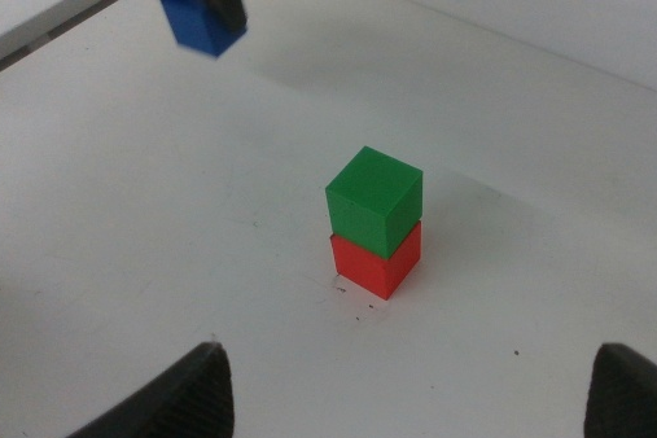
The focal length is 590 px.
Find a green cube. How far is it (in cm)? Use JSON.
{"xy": [375, 189], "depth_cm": 39.9}
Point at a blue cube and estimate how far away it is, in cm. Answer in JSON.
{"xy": [202, 33], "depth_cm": 57.7}
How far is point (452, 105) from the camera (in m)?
0.602
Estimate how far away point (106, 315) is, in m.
0.473
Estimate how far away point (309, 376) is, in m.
0.436
